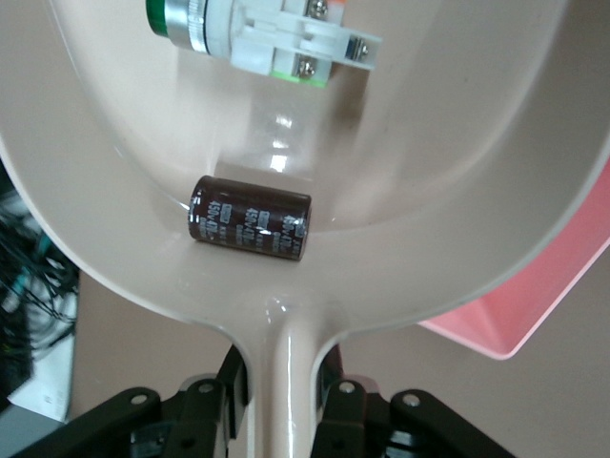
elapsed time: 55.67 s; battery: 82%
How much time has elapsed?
The elapsed time is 55.67 s.
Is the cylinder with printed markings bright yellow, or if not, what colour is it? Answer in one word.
Brown
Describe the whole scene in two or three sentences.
A glossy beige container with a handle fills most of the view, with a dark printed cylinder and a white, green-ended component lying in it. Black gripper fingers are on either side of the handle at the bottom. A pink object shows at the right, and a tangle of dark cables is at the left.
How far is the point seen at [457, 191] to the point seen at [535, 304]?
Approximately 8.5 in.
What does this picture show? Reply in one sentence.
A robot gripper is at the handle of a beige pan-like container that holds a dark brown cylinder with pale printing and a white part with a green end.
